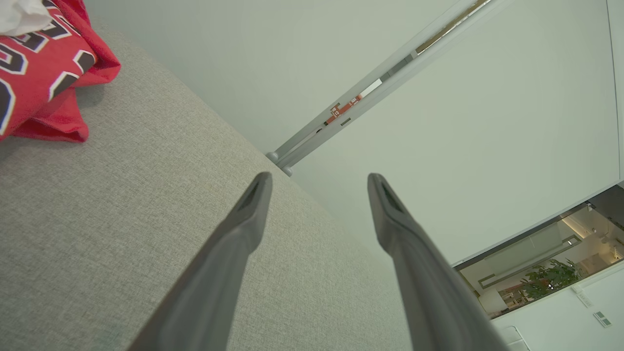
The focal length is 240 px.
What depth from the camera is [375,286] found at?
1.603 feet

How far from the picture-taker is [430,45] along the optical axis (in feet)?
2.082

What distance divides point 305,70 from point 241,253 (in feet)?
2.142

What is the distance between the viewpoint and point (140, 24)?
58.3 centimetres

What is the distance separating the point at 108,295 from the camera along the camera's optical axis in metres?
0.154

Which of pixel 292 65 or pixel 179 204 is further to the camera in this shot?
pixel 292 65

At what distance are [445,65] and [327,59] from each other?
1.093 ft

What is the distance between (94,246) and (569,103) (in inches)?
44.95

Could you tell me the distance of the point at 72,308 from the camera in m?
0.137

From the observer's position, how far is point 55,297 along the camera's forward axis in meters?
0.134

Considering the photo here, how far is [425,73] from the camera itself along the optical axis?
26.33 inches

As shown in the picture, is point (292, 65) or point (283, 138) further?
point (283, 138)

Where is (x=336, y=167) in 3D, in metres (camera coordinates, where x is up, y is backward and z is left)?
(0.002, -0.817, -0.086)

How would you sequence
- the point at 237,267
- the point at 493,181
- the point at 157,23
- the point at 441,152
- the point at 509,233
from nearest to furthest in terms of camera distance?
the point at 237,267 → the point at 157,23 → the point at 441,152 → the point at 493,181 → the point at 509,233

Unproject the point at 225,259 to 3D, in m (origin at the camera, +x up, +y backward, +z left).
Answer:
(-0.026, -0.067, 0.024)

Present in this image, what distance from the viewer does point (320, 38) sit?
614mm

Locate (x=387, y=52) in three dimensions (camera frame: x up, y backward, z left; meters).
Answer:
(0.313, -0.637, -0.205)

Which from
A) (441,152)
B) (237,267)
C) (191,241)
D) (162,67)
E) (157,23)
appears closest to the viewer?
(237,267)

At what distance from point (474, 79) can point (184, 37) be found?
81.1cm

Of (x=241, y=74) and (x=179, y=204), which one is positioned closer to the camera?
(x=179, y=204)

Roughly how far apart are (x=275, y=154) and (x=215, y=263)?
0.737 metres

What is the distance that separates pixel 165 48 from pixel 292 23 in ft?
1.117

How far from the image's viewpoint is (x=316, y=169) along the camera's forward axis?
81.9cm
